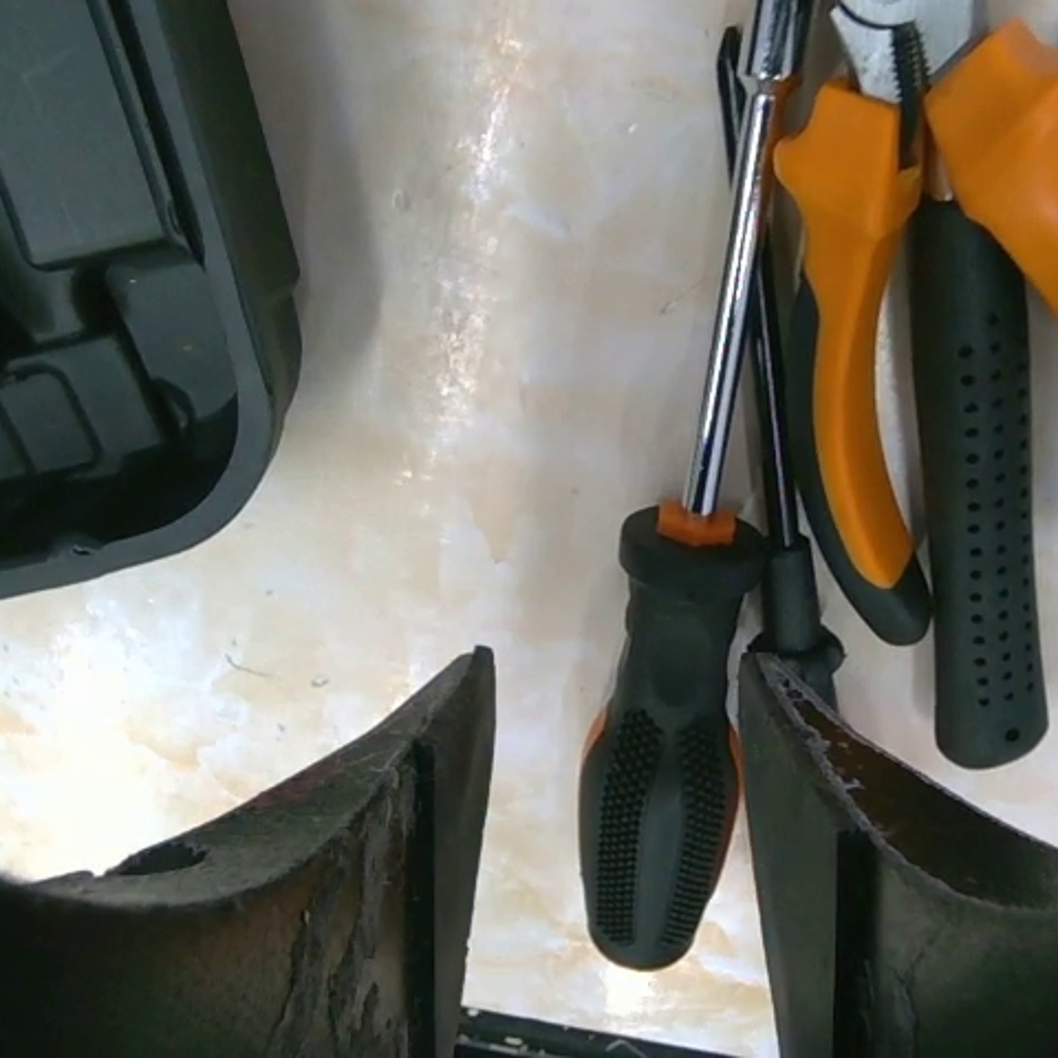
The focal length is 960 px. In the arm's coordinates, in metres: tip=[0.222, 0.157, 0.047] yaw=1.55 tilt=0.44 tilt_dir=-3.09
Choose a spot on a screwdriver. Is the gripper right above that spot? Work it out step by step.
Screwdriver: pixel (662, 761)
Spot straight below the gripper: (618, 619)
Gap right in the image ≈ 0.008 m
Gap up in the image ≈ -0.024 m
Image right, in the arm's axes = (cos(yaw), sin(yaw)) = (cos(1.55), sin(1.55)) = (0.021, 1.000)
Image up, in the arm's axes = (-sin(yaw), cos(yaw)) = (-1.000, 0.021)
Move = gap right × image right + gap up × image up = 0.008 × (0.021, 1.000) + (-0.024) × (-1.000, 0.021) = (0.024, 0.007) m
New position = tip + move = (0.222, 0.157) + (0.024, 0.007) = (0.246, 0.164) m
Length of the move = √(0.024² + 0.007²) = 0.025 m
Lined up (within 0.02 m)? 0.025 ≥ 0.02, so no
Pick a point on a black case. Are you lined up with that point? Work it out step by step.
Black case: pixel (5, 340)
Spot straight below the gripper: (618, 619)
Gap right in the image ≈ -0.095 m
Gap up in the image ≈ 0.046 m
Image right, in the arm's axes = (cos(yaw), sin(yaw)) = (cos(1.55), sin(1.55)) = (0.021, 1.000)
Image up, in the arm's axes = (-sin(yaw), cos(yaw)) = (-1.000, 0.021)
Move = gap right × image right + gap up × image up = -0.095 × (0.021, 1.000) + 0.046 × (-1.000, 0.021) = (-0.048, -0.094) m
New position = tip + move = (0.222, 0.157) + (-0.048, -0.094) = (0.174, 0.063) m
Length of the move = √((-0.048)² + (-0.094)²) = 0.106 m
Lined up (within 0.02 m)? 0.106 ≥ 0.02, so no
